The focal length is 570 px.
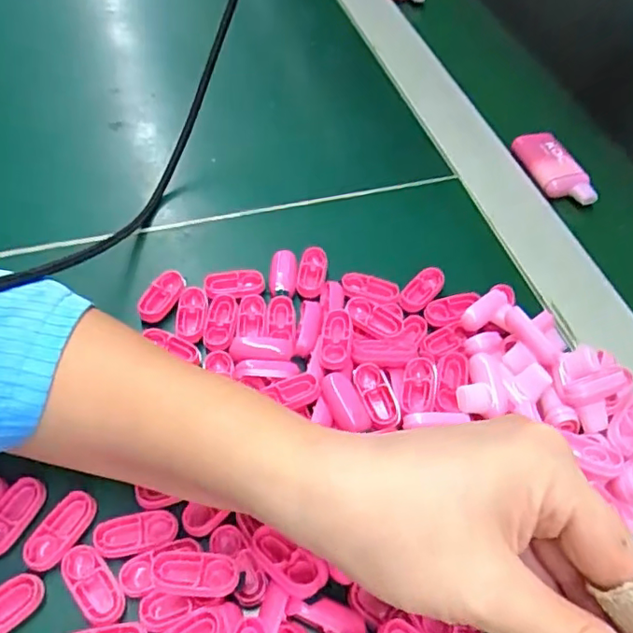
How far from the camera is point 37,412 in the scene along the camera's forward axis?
21.1 cm

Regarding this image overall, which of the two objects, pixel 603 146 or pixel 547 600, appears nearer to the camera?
pixel 547 600

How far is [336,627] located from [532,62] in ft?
2.533

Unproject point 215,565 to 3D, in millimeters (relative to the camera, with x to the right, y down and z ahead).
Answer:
(-41, 101, 232)

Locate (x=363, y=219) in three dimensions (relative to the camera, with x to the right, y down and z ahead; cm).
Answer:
(3.3, -6.8, 40.6)

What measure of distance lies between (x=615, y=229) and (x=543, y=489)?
94.8 cm

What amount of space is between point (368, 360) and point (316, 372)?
27 mm

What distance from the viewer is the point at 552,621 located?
0.159 metres

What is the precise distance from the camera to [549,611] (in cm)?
16.0

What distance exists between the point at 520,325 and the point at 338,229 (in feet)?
0.517

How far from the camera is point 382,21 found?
2.593ft

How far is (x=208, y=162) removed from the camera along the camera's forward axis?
0.426 m

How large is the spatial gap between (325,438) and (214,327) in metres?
0.135

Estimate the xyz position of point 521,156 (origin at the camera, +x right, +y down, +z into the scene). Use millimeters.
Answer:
(151, -118, 424)

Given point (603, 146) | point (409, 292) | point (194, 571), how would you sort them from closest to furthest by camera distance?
point (194, 571) → point (409, 292) → point (603, 146)

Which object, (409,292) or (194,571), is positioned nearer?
(194,571)

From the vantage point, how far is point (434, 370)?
0.950 feet

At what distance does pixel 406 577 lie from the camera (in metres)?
0.162

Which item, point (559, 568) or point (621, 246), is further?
point (621, 246)

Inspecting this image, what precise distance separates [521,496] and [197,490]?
0.357 feet

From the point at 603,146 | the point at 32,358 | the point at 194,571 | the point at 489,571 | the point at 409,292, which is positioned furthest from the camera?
the point at 603,146

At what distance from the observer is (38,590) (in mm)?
233

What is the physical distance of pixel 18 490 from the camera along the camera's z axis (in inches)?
9.92
